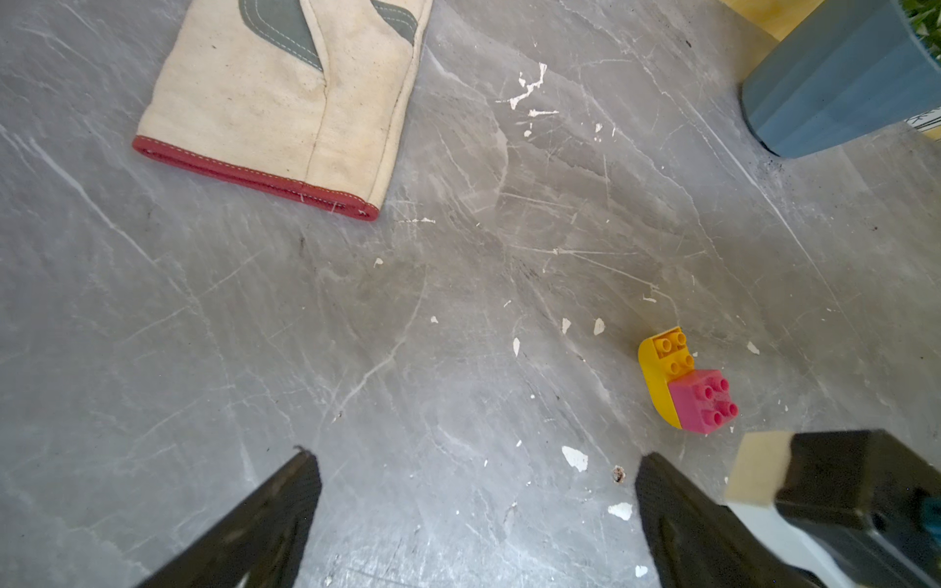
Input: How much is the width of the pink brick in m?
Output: About 0.036 m
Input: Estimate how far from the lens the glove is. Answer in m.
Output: About 0.198 m
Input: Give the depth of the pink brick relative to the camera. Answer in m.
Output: About 0.222 m
